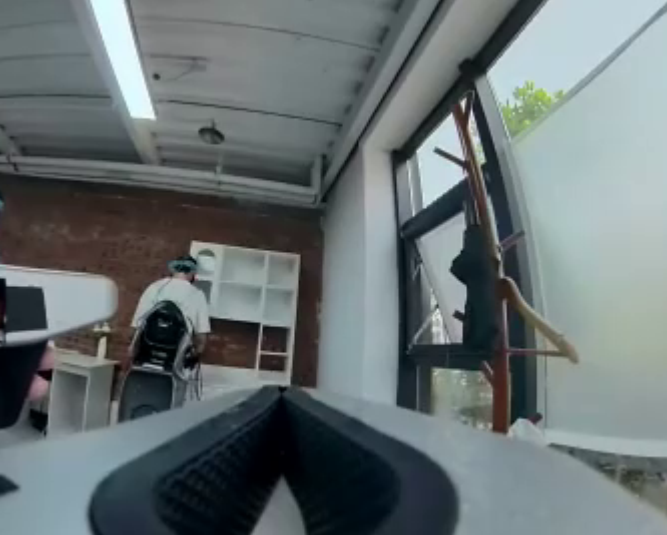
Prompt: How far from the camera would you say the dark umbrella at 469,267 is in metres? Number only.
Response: 0.59

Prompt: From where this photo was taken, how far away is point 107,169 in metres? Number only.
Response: 2.17

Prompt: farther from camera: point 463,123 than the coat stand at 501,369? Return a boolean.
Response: True

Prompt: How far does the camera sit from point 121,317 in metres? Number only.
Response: 2.32

